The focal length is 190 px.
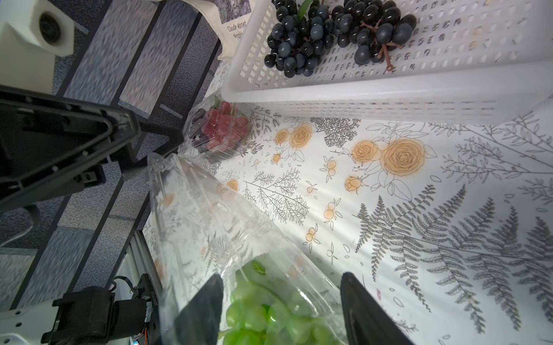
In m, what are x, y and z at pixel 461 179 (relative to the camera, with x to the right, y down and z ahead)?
(0.161, 0.005, 0.170)

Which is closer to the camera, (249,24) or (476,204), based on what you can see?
(476,204)

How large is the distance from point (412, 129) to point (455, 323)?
0.163 m

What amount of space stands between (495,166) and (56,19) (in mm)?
362

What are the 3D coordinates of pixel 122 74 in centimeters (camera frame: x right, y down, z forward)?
(-43.6, -26.0, 53.8)

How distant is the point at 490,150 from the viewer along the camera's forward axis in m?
0.164

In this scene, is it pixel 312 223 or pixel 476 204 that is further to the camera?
pixel 312 223

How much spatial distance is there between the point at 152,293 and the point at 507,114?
0.610 meters

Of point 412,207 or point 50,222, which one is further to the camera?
point 50,222

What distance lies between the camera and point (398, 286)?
174 millimetres

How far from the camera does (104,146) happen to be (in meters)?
0.116

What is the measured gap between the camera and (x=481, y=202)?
0.157 meters

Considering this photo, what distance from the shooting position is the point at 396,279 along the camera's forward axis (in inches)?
6.94

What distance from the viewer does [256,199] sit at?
32.6 centimetres

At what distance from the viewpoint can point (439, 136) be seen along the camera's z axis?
0.191 meters

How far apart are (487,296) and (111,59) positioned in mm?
799

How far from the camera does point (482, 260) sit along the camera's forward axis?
147 mm
